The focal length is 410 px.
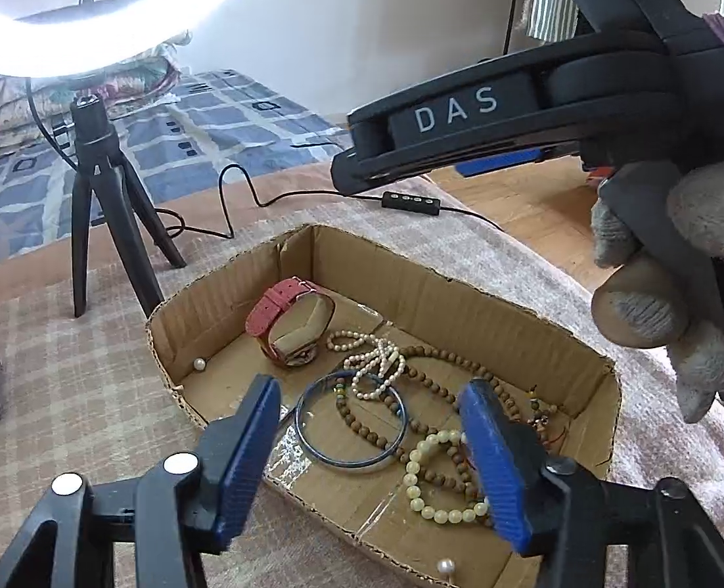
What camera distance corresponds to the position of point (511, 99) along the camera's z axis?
0.266 feet

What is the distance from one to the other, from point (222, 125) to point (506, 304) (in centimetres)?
72.4

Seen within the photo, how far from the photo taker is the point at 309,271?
0.344 m

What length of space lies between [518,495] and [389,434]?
0.181 metres

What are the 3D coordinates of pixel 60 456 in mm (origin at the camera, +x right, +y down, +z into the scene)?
(-207, 113, 203)

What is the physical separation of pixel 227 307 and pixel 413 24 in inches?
73.41

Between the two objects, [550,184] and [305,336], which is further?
[550,184]

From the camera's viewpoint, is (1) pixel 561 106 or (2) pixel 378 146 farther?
(2) pixel 378 146

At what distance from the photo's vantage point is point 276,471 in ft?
0.728

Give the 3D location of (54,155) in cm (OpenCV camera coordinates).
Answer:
(-65.7, -28.9, 64.1)

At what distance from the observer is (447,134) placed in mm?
95

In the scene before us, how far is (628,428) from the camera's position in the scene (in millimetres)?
254

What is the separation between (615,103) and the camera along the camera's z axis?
0.065 metres

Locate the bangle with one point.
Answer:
[354,420]

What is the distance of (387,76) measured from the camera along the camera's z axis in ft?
5.661

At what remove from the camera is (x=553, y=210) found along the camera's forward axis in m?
1.265

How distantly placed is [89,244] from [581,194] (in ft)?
5.251

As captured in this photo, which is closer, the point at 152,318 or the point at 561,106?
the point at 561,106
